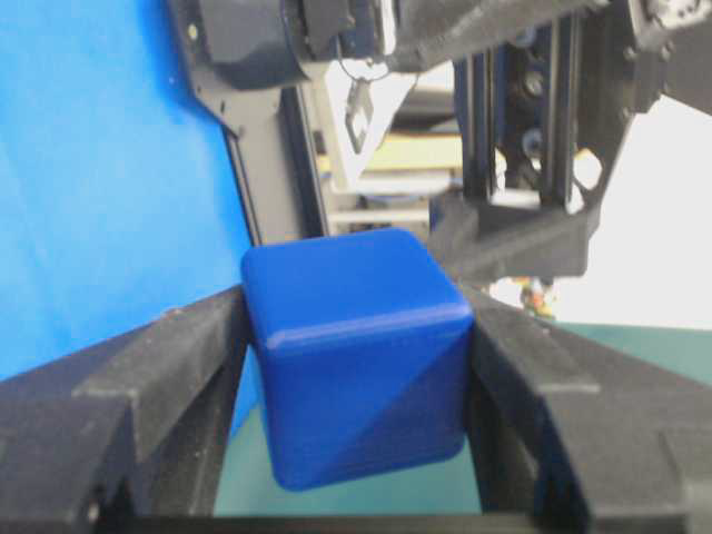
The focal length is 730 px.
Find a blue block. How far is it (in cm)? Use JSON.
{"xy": [362, 323], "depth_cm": 12.9}
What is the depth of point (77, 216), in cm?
47.6
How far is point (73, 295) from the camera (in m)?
0.48
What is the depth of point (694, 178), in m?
2.38
